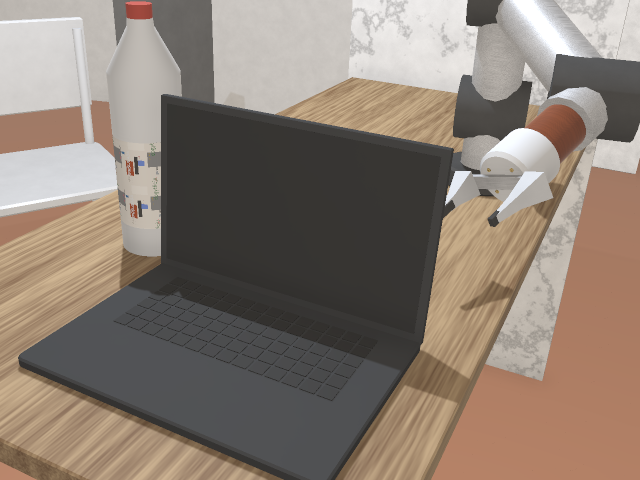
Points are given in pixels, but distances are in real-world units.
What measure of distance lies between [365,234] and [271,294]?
0.148 m

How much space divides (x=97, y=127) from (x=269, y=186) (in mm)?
3354

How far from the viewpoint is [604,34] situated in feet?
5.036

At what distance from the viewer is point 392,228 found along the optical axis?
0.703 meters

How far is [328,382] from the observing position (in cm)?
66.1

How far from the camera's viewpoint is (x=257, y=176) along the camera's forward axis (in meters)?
0.759

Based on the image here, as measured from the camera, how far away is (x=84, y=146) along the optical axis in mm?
2195

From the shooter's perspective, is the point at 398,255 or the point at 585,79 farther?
the point at 585,79

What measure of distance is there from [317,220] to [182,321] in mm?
183

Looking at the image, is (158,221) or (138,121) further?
(158,221)

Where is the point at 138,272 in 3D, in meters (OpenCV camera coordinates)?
(-0.228, 0.041, 0.862)

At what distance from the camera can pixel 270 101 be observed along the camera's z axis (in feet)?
13.401

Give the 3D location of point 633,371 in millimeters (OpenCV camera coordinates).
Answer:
(915, 384, 2006)

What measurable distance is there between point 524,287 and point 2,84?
1.603 m

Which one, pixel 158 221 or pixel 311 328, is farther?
pixel 158 221

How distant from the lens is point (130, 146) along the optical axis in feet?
2.741

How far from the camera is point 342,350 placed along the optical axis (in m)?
0.709

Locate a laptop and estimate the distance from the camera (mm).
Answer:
(268,289), 799 mm
